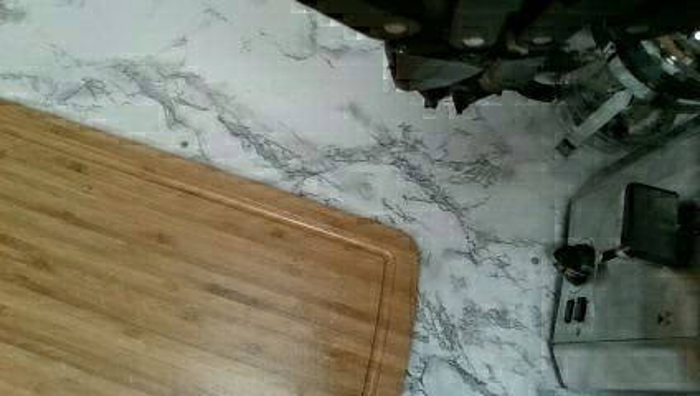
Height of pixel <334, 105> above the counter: 0.000 m
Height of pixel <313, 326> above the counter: 0.018 m
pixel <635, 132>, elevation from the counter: 0.056 m
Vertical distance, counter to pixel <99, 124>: 0.000 m
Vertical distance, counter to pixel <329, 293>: 0.018 m
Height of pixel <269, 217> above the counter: 0.018 m
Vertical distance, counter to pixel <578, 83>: 0.049 m
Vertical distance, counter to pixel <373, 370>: 0.018 m
